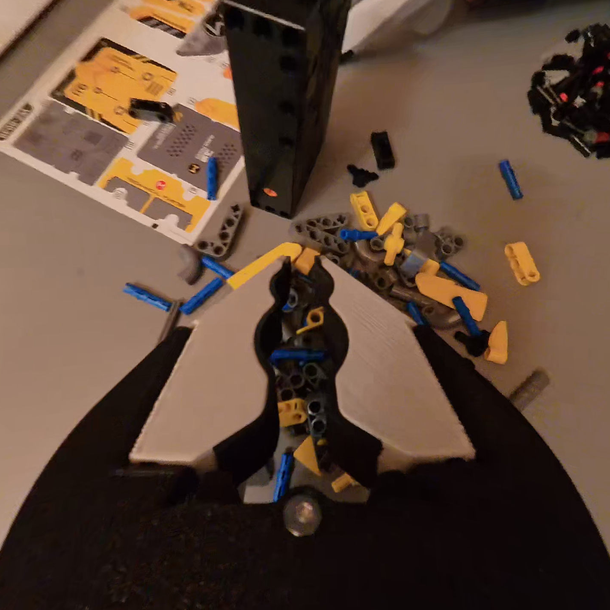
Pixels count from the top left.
How far away does the surface at (512, 496) sit from the point where this was shot? -> 2.3 inches
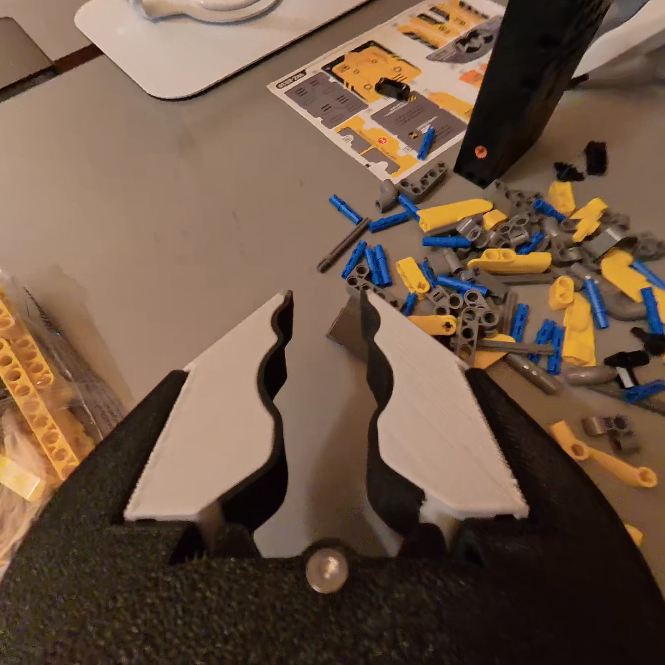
How far away does the surface at (288, 399) sit from the point where this was shot? -> 6.7 inches
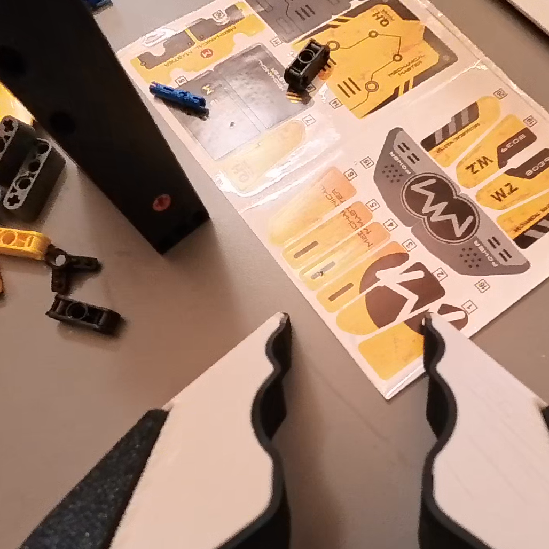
How far away does the surface at (261, 253) sit from the point where this was shot? -> 6.8 inches
